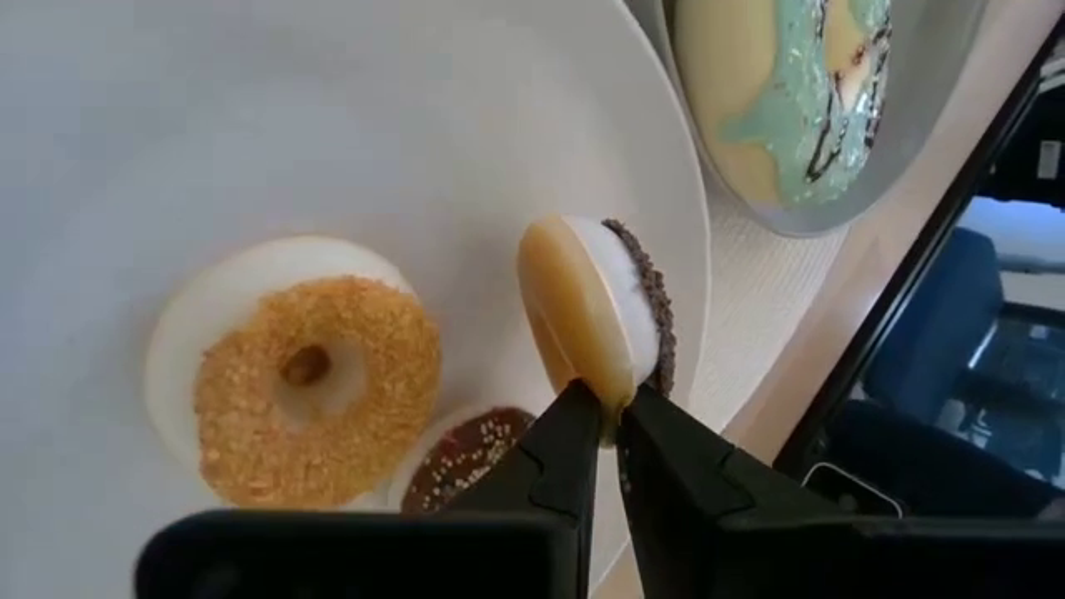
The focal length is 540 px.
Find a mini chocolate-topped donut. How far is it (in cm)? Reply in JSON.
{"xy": [599, 325], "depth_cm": 9.6}
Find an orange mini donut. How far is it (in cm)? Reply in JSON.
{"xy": [317, 386], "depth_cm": 10.0}
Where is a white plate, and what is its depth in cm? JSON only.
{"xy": [100, 150], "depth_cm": 7.8}
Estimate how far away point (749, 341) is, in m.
0.22
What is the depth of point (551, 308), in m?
0.10
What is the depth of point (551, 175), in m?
0.13
